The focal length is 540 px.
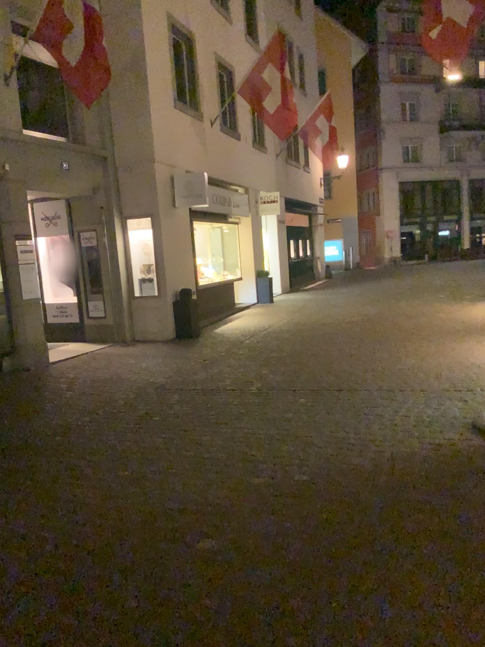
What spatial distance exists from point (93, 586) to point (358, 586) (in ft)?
4.08

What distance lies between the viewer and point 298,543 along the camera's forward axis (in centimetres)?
269

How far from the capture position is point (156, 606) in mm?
2346

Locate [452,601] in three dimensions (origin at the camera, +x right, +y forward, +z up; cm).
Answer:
(84, 213, -113)

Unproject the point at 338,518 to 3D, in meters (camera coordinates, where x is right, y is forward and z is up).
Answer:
(0.52, 2.88, -1.08)

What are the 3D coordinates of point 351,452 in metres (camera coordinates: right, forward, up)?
(0.76, 3.74, -0.95)

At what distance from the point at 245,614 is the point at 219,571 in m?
0.35

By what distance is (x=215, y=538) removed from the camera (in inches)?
112

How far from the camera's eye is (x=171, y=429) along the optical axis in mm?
4762

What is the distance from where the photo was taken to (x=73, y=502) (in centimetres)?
351

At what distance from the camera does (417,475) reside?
10.7 ft

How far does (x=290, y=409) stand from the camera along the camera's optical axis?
4887 millimetres

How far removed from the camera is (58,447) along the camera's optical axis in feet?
15.2

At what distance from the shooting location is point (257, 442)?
4191 mm

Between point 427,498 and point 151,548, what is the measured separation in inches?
60.0
